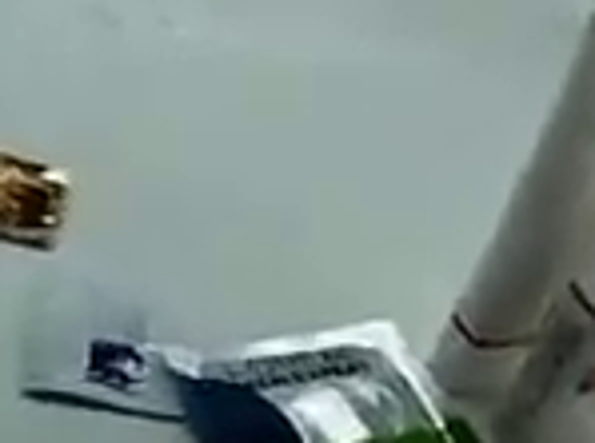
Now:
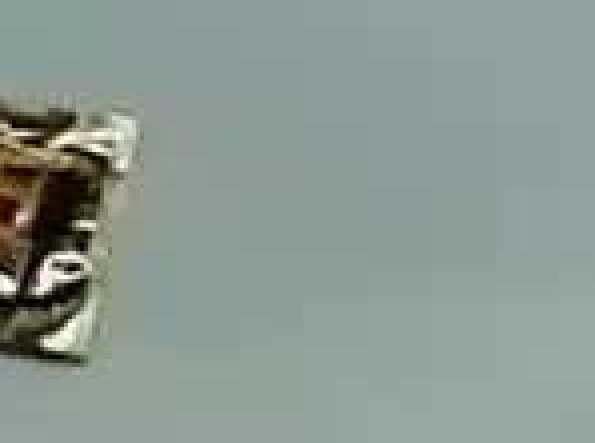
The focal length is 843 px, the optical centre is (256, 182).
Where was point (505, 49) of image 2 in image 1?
[256, 166]
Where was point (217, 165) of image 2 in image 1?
[110, 193]
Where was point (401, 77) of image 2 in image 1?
[199, 172]
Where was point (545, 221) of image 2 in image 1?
[260, 230]
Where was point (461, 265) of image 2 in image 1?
[216, 239]
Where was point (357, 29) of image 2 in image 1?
[181, 151]
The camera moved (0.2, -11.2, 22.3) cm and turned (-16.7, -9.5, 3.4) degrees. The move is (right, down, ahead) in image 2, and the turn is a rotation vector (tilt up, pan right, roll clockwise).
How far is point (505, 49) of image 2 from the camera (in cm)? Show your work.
Match in image 1: (256, 166)
Lens distortion: too large to triangulate
Depth ≈ 23.9 cm
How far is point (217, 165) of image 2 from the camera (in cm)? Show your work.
Match in image 1: (110, 193)
Lens distortion: small
Corrected for the turn = (110, 193) rotated by (16.7, 9.5, -3.4) degrees = (243, -53)
Disparity in y = -53 - 165 = -218 px
Pixels from centre = -53 - 182 = -235 px
Depth = (focal length · move down - pixels from centre · move ahead) / disparity = (843 · (-11.2) - (-235) · 22.3) / (-218) = (-9441.6 - (-5240.5)) / (-218) = -4201.1 / (-218) = 19.3 cm
